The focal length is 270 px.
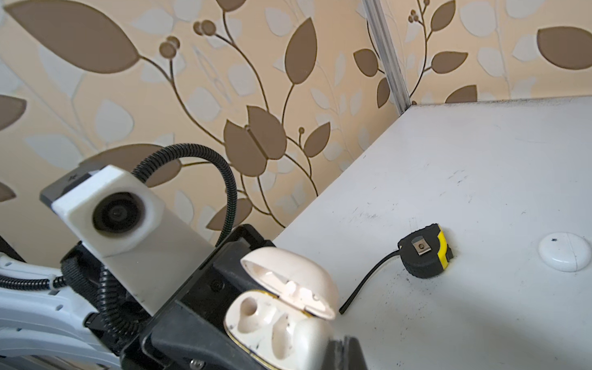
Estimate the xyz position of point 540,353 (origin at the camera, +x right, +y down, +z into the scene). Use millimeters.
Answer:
(246, 160, 231)

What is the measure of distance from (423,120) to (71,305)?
2.453ft

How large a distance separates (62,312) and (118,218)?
23.6cm

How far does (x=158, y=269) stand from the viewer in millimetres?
181

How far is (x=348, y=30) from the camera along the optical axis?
756mm

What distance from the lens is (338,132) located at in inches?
31.17

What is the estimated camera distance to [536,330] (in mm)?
245

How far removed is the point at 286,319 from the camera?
12.2 centimetres

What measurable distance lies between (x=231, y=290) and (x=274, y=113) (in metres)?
0.562

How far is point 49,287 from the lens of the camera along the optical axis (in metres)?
0.332

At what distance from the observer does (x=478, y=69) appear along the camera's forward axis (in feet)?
2.026

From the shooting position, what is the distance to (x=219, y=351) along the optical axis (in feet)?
0.431

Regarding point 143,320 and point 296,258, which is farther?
point 143,320

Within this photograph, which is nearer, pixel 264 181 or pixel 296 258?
pixel 296 258

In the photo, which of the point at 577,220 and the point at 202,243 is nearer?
the point at 202,243

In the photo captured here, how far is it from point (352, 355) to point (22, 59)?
0.645 meters

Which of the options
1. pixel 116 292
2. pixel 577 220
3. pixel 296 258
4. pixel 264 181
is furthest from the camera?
pixel 264 181

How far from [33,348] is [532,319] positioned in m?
0.568

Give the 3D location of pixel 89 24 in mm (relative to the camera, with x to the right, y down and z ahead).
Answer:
(-333, -247, 533)

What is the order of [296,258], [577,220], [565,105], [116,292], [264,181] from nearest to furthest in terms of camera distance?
1. [296,258]
2. [116,292]
3. [577,220]
4. [565,105]
5. [264,181]

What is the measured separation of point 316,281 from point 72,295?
1.068 feet

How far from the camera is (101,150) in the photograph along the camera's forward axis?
0.566 meters

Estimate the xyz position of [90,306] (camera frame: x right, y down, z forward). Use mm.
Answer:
(-204, 117, 314)
